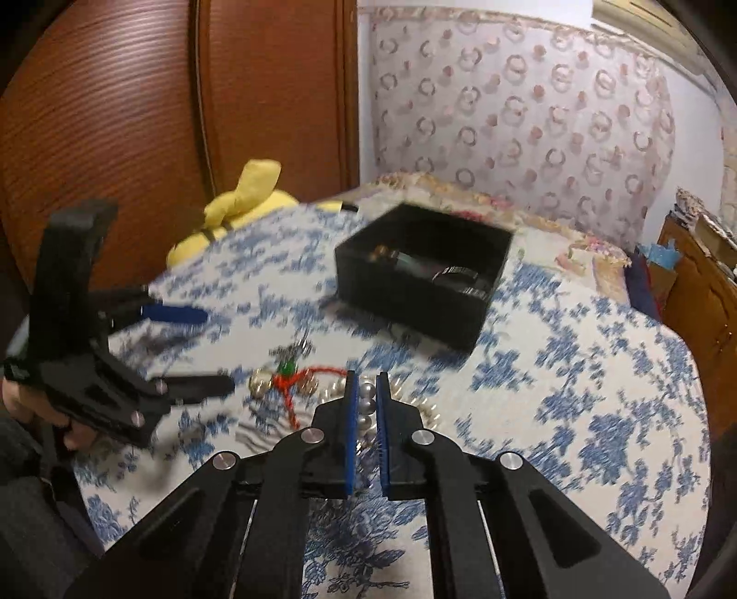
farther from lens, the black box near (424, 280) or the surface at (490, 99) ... the surface at (490, 99)
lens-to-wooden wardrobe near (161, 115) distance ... 20.2 in
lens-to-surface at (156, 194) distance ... 24.8 in
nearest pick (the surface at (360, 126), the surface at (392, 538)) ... the surface at (392, 538)
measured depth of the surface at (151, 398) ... 4.4 in
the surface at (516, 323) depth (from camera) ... 9.3 in
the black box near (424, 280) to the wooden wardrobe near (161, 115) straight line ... 35.7 in
